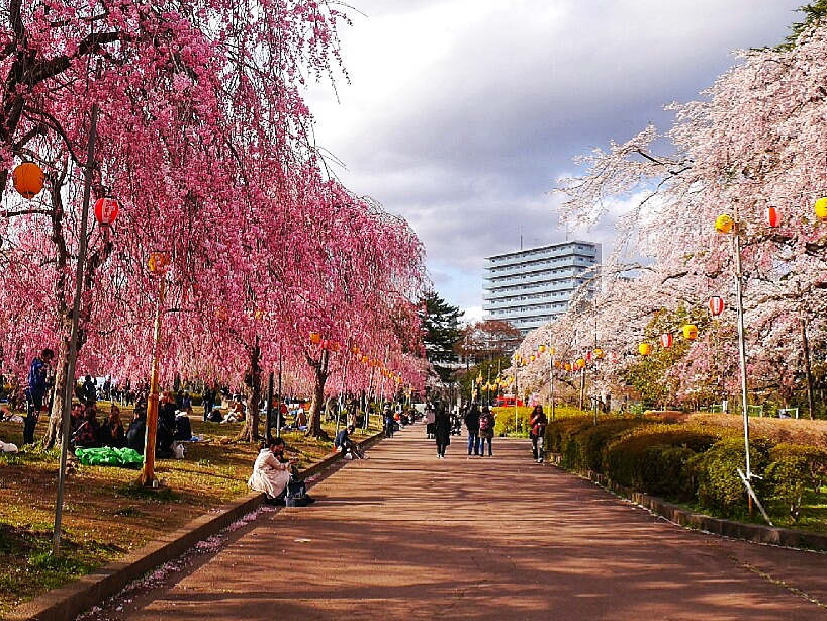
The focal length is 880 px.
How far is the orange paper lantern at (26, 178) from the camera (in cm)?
685.5
